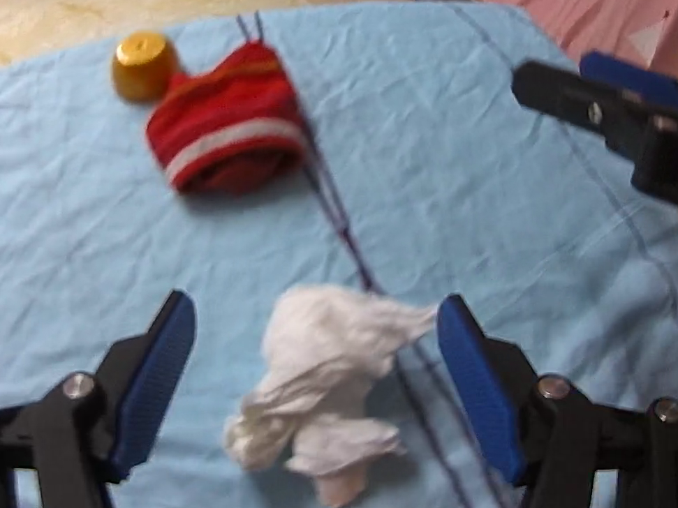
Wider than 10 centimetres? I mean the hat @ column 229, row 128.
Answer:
No
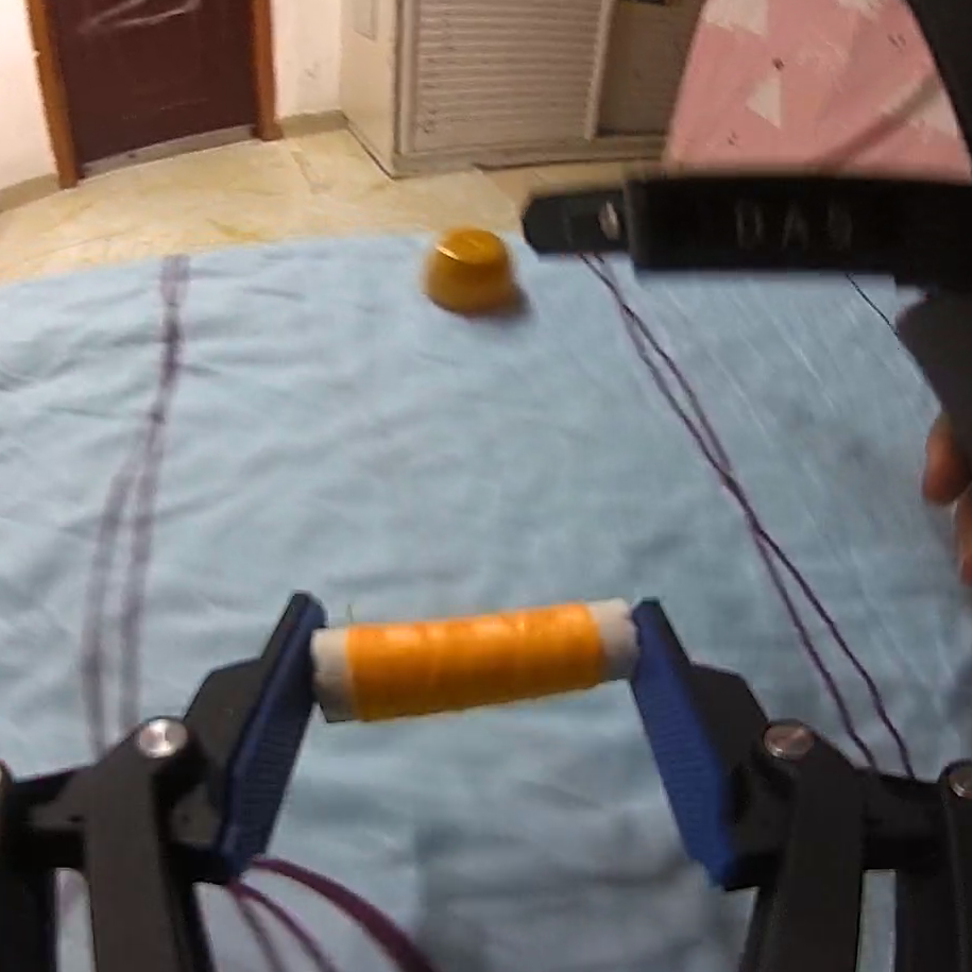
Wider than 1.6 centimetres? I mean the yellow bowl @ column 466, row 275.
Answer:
Yes
